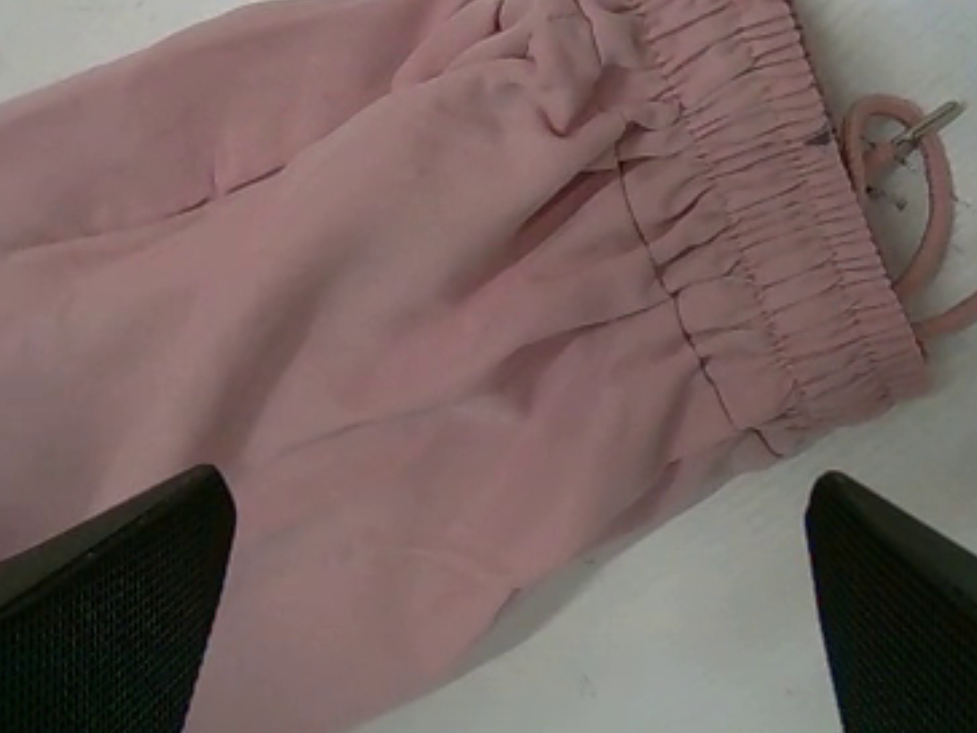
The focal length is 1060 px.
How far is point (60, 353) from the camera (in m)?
0.323
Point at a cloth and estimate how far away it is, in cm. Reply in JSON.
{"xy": [484, 261], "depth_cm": 26.0}
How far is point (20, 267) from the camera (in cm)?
33.0
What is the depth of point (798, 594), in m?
0.311
